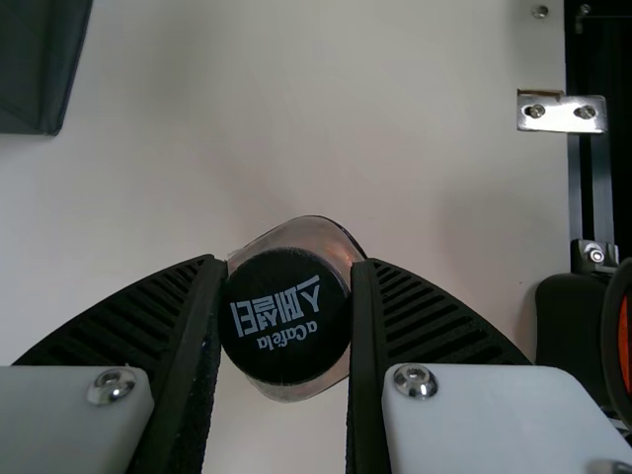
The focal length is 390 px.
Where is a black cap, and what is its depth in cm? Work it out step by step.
Location: (286, 311)
Opposite edges: (284, 248), (284, 383)
Apparent span = 383 − 248 = 135 px
Actual span ≈ 3.8 cm
Depth = focal length × actual span / apparent span = 390 × 3.8 / 135 = 11.0 cm
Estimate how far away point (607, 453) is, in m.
0.06
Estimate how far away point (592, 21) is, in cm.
33.1
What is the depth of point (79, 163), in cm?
35.9
